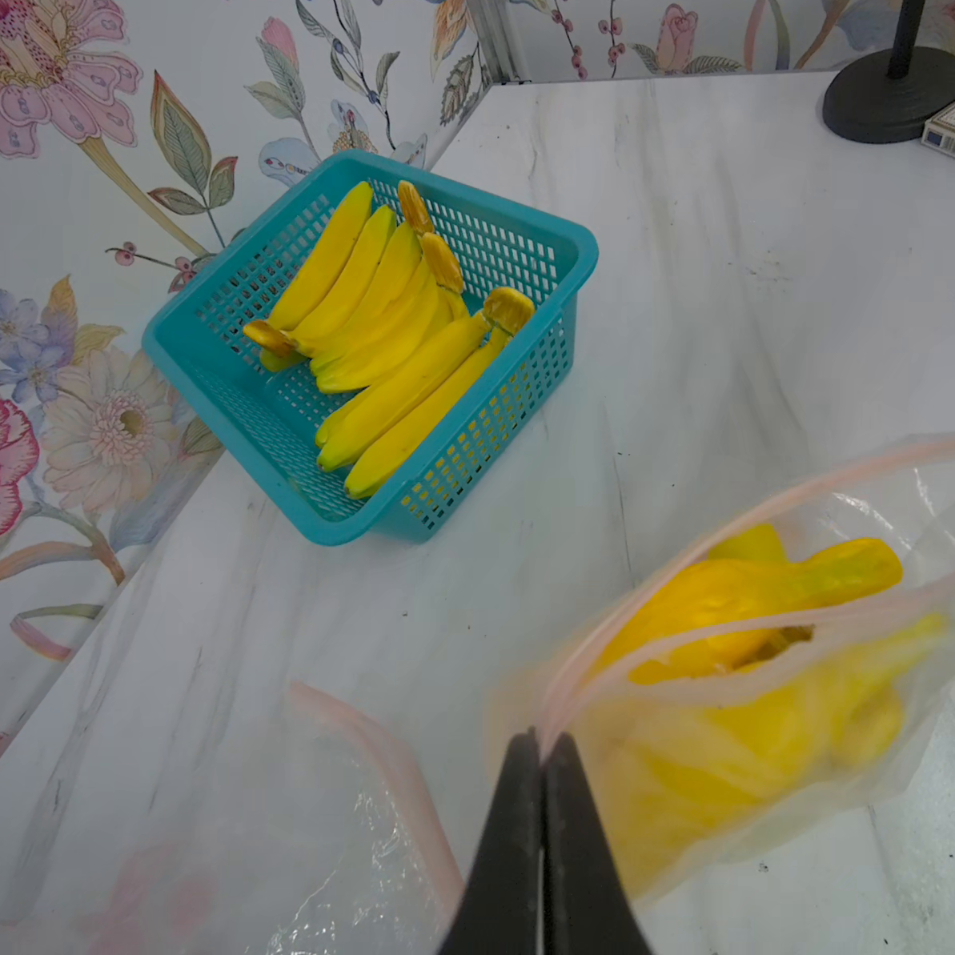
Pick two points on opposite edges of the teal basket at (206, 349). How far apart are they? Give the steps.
Actual span ≈ 26.1 cm
Edge pixels: (246, 470), (522, 206)
Apparent span = √((522 - 246)² + (470 - 206)²) = 382 px
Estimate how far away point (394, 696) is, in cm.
36.0
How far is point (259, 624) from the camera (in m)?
0.419
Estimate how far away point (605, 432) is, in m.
0.413
